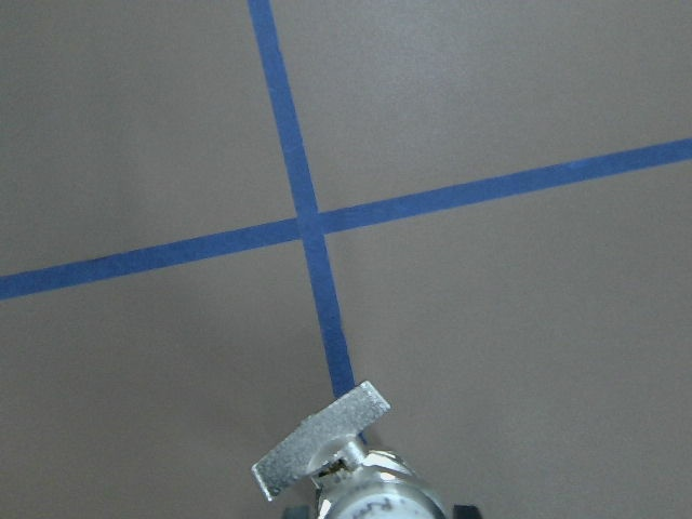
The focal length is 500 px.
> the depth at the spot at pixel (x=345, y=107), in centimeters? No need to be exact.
around 23 centimeters
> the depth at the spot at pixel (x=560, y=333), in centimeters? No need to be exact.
around 23 centimeters
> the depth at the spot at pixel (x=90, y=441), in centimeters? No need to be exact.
around 22 centimeters
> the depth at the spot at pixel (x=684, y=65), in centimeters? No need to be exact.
around 24 centimeters
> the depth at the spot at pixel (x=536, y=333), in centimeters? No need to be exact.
around 23 centimeters
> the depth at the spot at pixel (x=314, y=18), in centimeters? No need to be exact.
around 24 centimeters
